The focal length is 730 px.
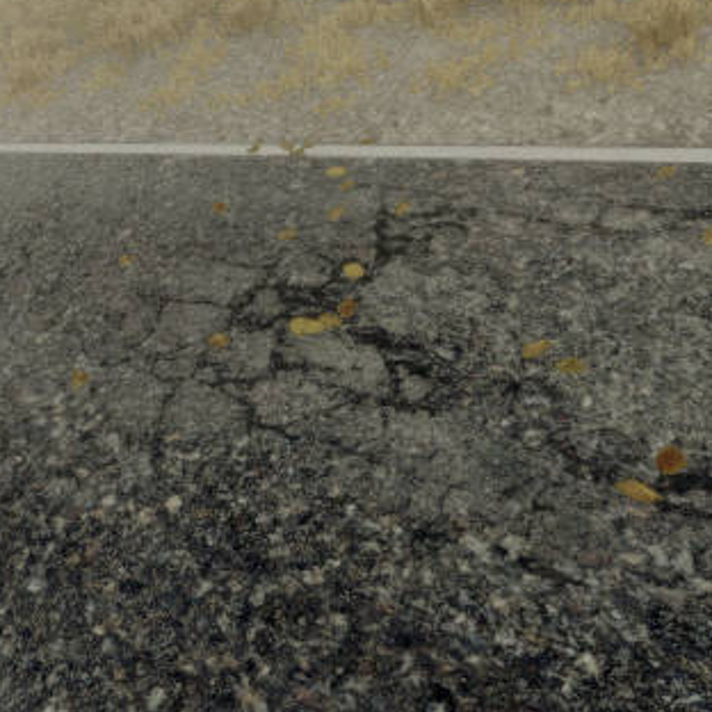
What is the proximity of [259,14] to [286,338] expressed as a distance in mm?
5263

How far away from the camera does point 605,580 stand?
3.13 meters

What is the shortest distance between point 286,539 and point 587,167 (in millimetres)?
3081

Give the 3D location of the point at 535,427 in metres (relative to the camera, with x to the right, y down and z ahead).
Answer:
(0.80, 0.30, 3.62)

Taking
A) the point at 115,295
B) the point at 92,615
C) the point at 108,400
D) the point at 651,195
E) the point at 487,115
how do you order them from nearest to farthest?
the point at 92,615, the point at 108,400, the point at 651,195, the point at 115,295, the point at 487,115

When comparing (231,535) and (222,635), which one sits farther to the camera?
(231,535)

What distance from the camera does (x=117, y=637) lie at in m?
3.32

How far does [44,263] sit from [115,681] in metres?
3.31

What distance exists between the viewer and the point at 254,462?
3779mm

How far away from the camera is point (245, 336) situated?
4385mm

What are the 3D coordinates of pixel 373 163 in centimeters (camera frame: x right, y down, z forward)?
(11, -146, 541)

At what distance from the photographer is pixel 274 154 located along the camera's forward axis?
5803 mm

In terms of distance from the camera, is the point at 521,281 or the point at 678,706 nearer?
the point at 678,706

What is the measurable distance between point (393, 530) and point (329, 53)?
17.3 feet

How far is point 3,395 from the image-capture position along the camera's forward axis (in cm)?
446

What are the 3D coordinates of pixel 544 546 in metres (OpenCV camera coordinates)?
(0.74, 0.75, 3.25)

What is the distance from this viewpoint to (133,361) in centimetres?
443

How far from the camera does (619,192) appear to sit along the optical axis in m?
4.63

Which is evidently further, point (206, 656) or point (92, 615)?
point (92, 615)

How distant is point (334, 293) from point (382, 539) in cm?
164

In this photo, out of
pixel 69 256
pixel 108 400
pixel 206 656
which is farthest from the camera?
pixel 69 256

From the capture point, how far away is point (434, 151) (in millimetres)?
5357

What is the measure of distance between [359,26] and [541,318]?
466 cm
